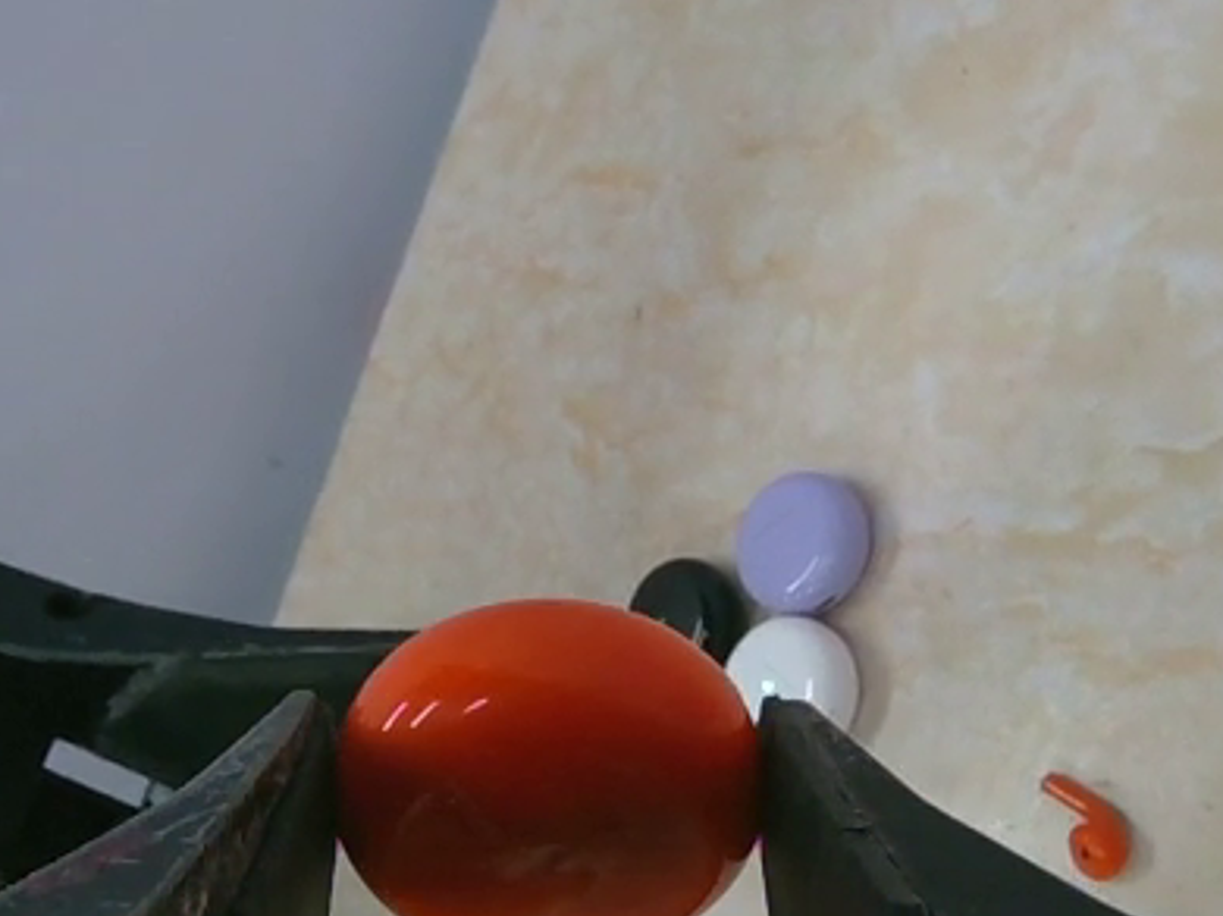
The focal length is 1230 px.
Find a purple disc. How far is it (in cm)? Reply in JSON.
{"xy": [804, 534], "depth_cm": 40.5}
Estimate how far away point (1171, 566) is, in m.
0.336
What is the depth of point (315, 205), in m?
0.715
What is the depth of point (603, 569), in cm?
50.3
